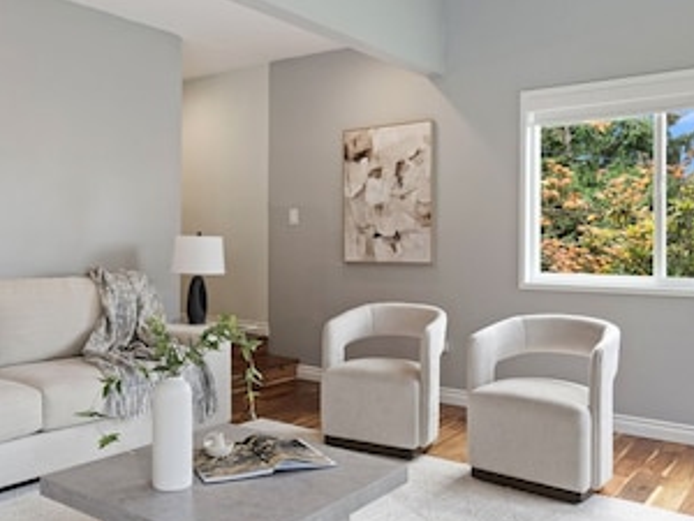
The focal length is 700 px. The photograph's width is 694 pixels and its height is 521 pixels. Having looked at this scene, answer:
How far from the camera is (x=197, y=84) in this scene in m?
6.49

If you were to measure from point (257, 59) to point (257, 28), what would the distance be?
0.83m

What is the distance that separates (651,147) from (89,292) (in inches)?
134

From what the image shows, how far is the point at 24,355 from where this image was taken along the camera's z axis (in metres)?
3.54

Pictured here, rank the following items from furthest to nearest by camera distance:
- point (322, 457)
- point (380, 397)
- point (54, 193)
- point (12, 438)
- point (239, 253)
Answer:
point (239, 253) → point (54, 193) → point (380, 397) → point (12, 438) → point (322, 457)

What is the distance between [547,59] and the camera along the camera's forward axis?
4.54 meters

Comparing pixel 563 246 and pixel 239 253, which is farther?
pixel 239 253

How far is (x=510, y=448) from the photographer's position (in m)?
3.22

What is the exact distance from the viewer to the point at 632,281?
171 inches

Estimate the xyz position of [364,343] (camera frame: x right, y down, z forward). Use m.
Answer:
(0.12, 0.64, 5.40)

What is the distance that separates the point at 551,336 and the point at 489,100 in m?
1.81

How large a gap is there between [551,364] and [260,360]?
2247 mm

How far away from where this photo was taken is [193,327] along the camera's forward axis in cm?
421

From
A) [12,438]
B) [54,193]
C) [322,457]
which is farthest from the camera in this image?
[54,193]

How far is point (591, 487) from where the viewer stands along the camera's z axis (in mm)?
3140

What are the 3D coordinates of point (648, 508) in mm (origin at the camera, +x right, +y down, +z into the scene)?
(1283, 1063, 3104)

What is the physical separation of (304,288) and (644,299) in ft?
8.39

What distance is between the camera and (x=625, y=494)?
3266 millimetres

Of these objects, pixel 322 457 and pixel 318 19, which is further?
pixel 318 19

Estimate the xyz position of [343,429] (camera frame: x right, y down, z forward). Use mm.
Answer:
(-30, 918, 3804)

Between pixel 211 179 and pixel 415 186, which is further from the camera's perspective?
pixel 211 179

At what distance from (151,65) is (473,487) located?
3.57 metres

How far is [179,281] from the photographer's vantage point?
17.7 feet
